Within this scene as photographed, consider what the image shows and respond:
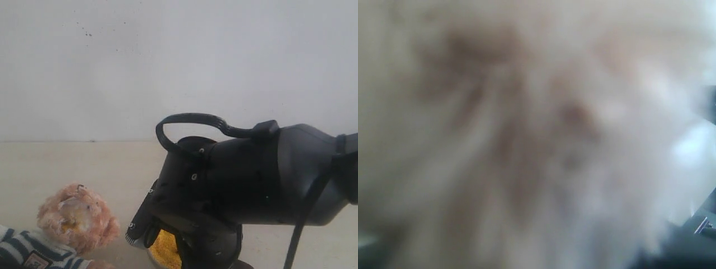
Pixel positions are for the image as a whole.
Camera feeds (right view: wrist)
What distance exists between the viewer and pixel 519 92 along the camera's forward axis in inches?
11.10

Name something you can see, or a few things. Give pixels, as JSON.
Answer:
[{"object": "teddy bear", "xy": [526, 135]}]
